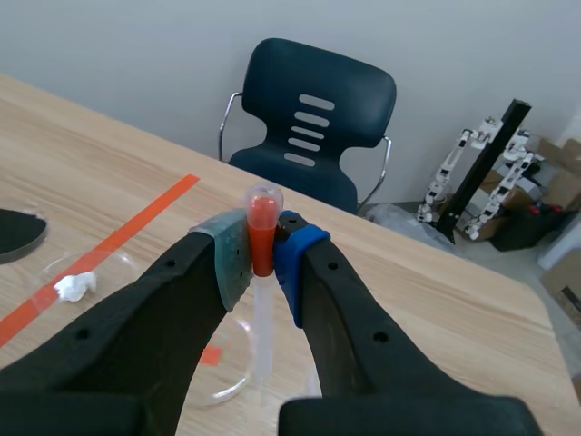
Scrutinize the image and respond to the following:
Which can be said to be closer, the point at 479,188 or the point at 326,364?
the point at 326,364

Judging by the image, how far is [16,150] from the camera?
0.470m

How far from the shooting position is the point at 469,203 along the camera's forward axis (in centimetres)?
179.4

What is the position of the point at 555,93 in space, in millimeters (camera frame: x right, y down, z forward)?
(1114, -530, 1506)

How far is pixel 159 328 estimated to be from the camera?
7.3 cm

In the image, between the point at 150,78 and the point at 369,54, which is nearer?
the point at 150,78

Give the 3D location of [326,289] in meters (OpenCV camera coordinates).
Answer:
(0.007, 0.016, 0.077)

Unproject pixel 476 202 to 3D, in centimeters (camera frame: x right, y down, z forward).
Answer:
(90.8, -7.2, 178.2)

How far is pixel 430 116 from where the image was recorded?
4.955ft

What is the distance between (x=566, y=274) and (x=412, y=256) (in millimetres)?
1845

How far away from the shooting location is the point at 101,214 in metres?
0.421

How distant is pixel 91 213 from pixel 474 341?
0.479 m

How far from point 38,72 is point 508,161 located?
1862 mm

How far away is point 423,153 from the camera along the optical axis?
166.0 cm

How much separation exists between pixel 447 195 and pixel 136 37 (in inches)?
60.71

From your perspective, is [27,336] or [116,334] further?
[27,336]

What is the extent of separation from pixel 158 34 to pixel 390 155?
1.070m

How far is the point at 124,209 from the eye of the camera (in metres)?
0.438

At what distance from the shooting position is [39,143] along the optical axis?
1.621 ft

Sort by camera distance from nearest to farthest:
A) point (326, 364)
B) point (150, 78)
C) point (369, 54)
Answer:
point (326, 364), point (150, 78), point (369, 54)

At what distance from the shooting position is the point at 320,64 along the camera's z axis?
3.383 ft

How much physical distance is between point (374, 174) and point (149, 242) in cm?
138.7

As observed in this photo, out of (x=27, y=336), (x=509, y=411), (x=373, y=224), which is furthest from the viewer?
(x=373, y=224)
